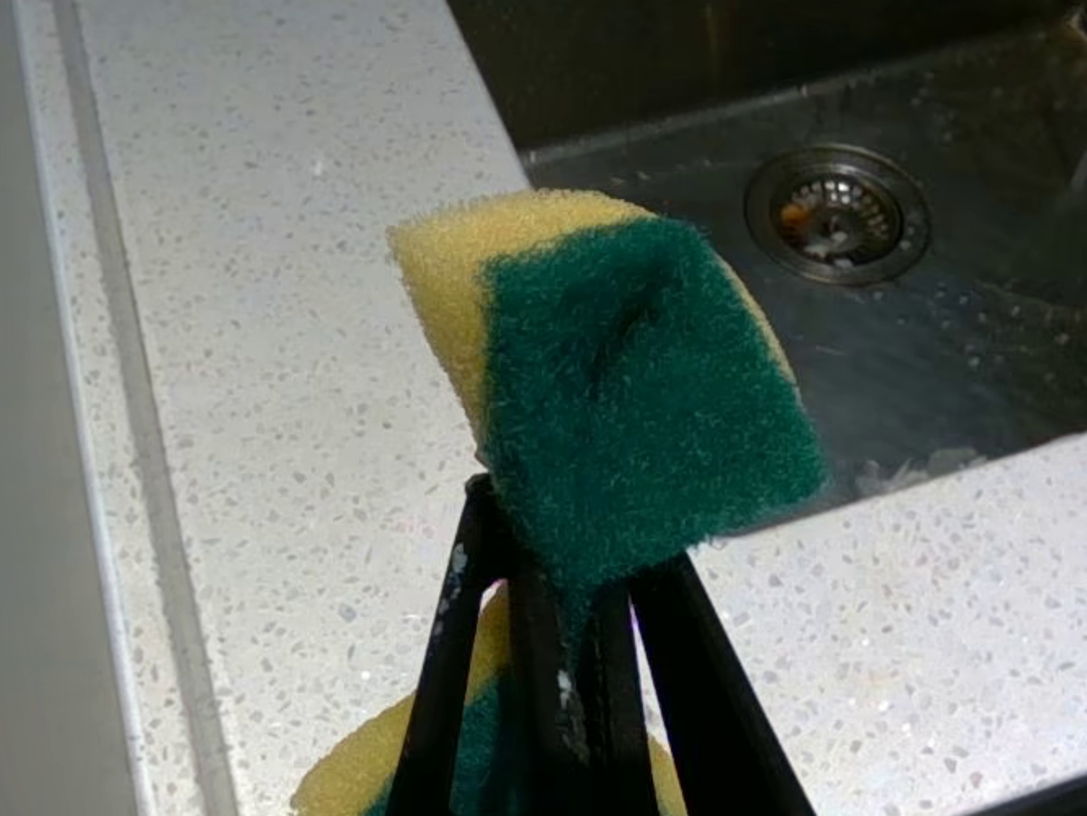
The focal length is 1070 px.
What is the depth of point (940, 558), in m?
0.33
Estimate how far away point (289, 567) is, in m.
0.34
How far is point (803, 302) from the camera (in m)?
0.66
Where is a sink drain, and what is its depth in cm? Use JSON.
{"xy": [836, 209], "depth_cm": 69.5}
